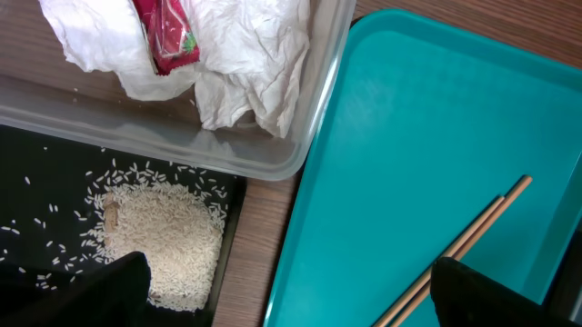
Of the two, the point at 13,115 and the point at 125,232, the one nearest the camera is the point at 13,115.
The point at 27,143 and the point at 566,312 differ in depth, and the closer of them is the point at 27,143.
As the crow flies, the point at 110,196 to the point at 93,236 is 4.3 centimeters.
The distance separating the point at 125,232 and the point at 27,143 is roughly 11.1 centimeters.
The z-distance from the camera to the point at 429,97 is 28.1 centimeters.
